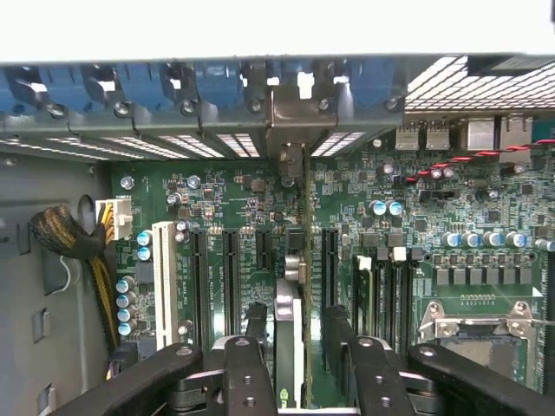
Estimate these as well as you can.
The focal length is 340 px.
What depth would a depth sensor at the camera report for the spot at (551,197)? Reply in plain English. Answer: The camera sees the spot at (551,197) at a depth of 21.3 cm.
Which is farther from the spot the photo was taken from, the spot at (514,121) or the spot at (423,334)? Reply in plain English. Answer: Between the spot at (514,121) and the spot at (423,334), the more distant from the lens is the spot at (423,334).
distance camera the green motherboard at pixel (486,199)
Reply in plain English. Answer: Looking through the camera, the green motherboard at pixel (486,199) is about 21.3 cm away.
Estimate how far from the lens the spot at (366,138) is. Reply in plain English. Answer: Looking through the camera, the spot at (366,138) is about 13.2 cm away.
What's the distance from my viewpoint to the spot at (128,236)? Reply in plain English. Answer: The spot at (128,236) has a depth from the camera of 21.4 cm.
